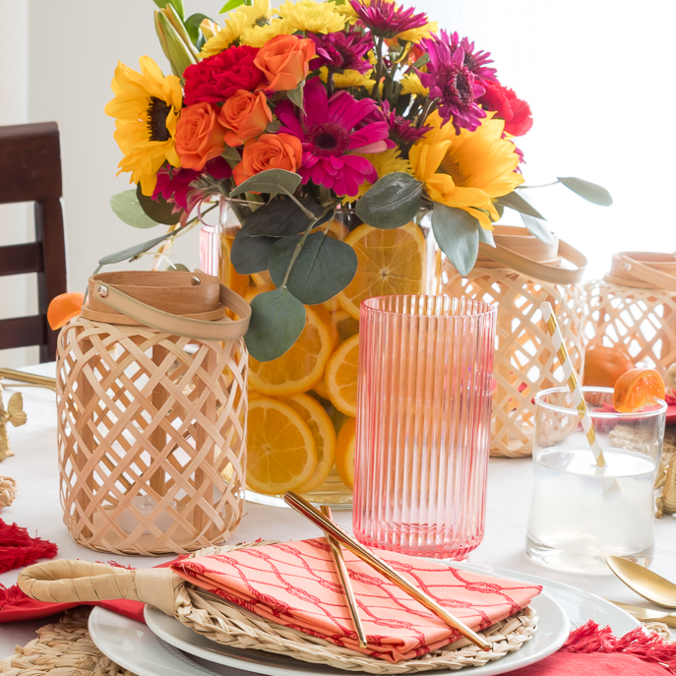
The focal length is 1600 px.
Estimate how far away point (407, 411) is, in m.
1.022
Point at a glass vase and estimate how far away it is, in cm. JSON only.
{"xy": [316, 360], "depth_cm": 114.1}
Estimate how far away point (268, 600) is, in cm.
80.9
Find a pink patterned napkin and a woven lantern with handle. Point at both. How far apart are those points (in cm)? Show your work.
Pink patterned napkin: at (378, 599), depth ≈ 84.7 cm
Woven lantern with handle: at (153, 412), depth ≈ 101.7 cm
Offset in the image plane ≈ 16.7 cm
Depth offset = 101.7 - 84.7 = 17.0 cm
Straight-line distance = √(offset in the image plane² + depth offset²) = √(16.7² + 17.0²) = 23.8 cm
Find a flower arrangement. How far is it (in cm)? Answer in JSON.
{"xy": [316, 136], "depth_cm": 107.5}
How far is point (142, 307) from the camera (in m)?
1.011
